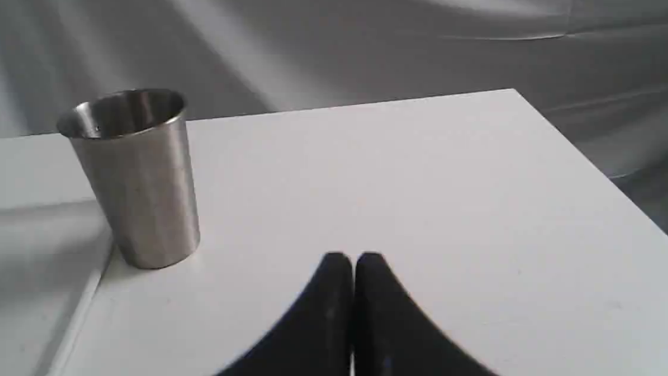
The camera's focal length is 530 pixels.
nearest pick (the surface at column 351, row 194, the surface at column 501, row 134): the surface at column 351, row 194
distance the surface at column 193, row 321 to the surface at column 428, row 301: 16.7 centimeters
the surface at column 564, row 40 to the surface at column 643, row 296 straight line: 87.8 centimeters
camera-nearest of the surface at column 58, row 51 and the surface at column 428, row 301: the surface at column 428, row 301
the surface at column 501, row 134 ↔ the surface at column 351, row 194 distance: 21.8 centimeters
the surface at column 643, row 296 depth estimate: 38.3 centimeters
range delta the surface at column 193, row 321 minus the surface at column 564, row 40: -74.5 centimeters
